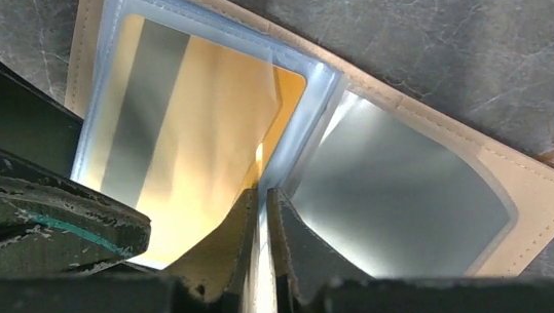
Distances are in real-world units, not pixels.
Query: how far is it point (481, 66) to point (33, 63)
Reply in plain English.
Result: Taking depth into account, point (481, 66) and point (33, 63) are 5.9 inches apart.
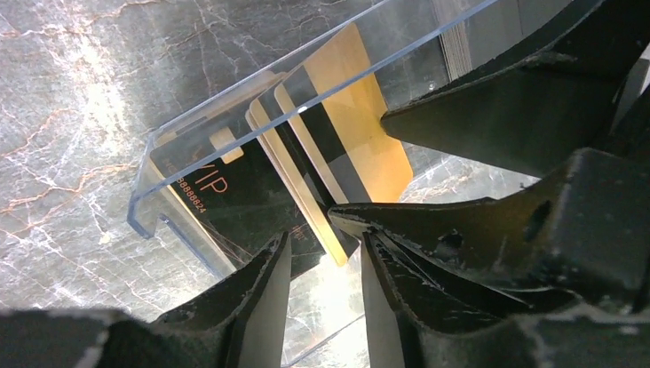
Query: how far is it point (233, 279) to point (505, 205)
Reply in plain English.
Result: Taking depth into account, point (233, 279) and point (505, 205) are 2.6 inches apart.
